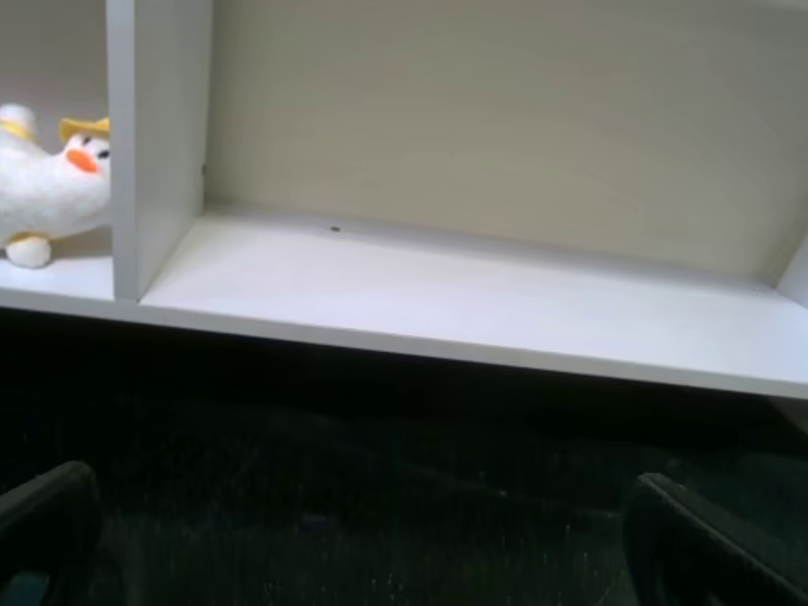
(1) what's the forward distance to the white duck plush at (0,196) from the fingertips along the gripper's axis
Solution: about 0.210m
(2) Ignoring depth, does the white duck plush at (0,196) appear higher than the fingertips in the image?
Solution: yes
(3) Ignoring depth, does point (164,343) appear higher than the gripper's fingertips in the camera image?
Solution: yes
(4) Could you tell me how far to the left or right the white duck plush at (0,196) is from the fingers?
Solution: 0.198m left
